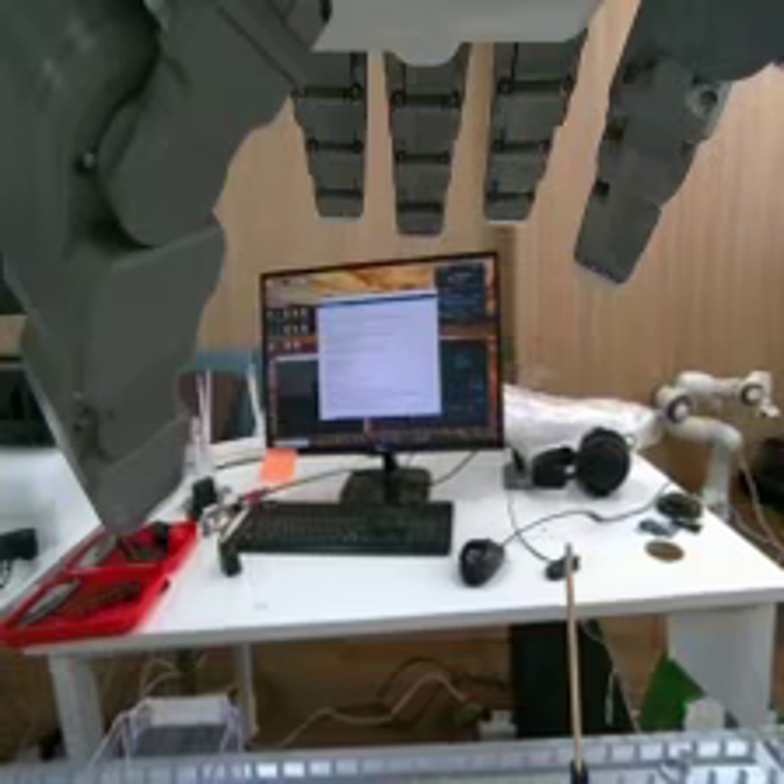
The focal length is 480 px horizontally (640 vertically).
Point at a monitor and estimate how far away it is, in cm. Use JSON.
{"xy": [386, 358], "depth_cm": 105.2}
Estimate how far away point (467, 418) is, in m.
1.027
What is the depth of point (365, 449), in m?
1.065
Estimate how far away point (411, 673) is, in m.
1.717
